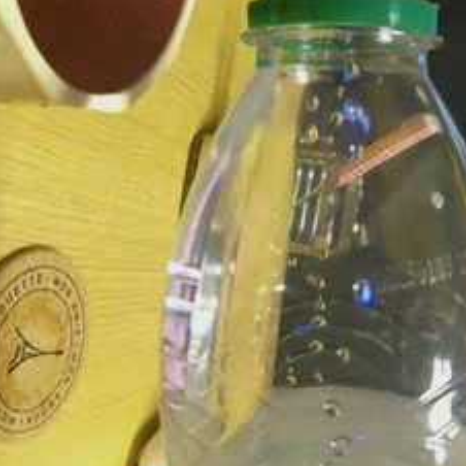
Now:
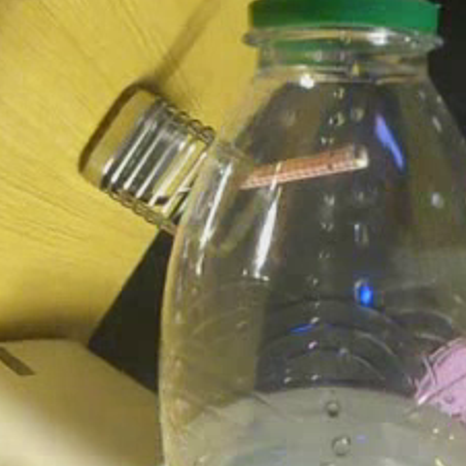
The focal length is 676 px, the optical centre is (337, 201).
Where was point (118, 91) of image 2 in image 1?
[188, 146]
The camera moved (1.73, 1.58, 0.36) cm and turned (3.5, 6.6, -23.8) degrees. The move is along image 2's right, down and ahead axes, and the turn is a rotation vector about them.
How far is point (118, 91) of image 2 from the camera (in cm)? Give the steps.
Match in image 1: (188, 146)
Lens distortion: too large to triangulate
Depth by eye ≈ 40.6 cm
